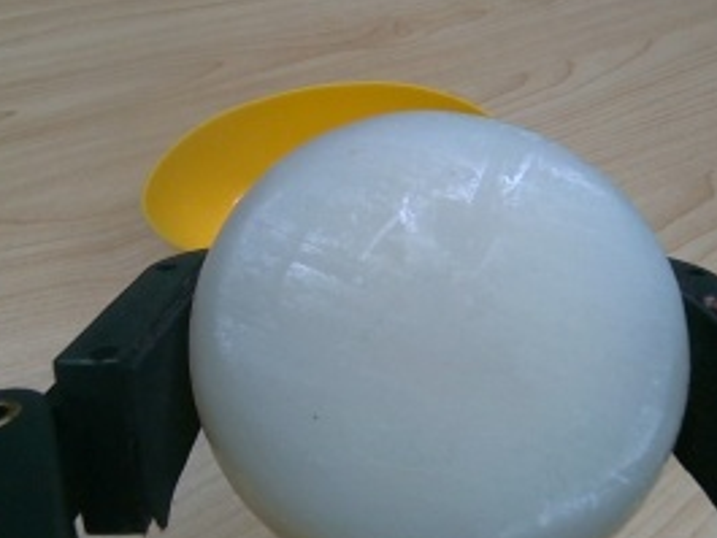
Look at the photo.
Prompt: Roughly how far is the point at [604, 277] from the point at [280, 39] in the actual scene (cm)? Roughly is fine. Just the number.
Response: 28

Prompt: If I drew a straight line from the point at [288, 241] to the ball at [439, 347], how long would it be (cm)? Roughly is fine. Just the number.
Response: 2

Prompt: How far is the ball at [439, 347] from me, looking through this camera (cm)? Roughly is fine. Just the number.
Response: 7

